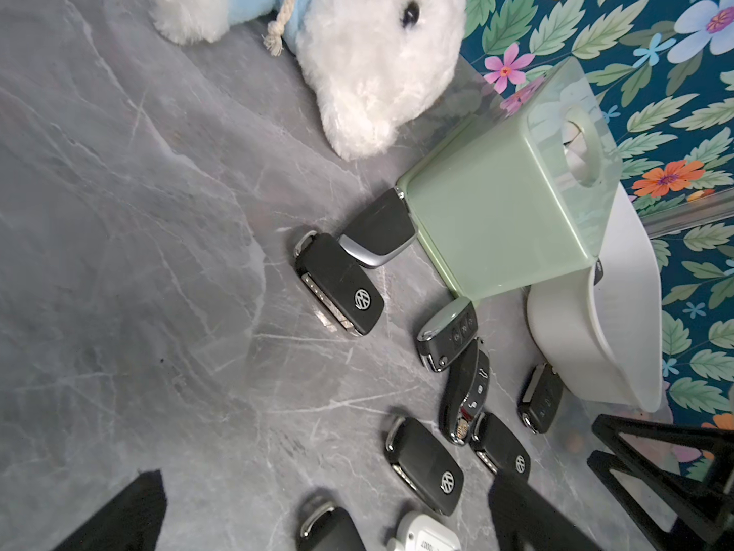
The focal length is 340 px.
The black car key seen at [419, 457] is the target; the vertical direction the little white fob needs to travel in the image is up.
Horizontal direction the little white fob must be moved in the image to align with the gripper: left.
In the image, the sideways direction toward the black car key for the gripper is right.
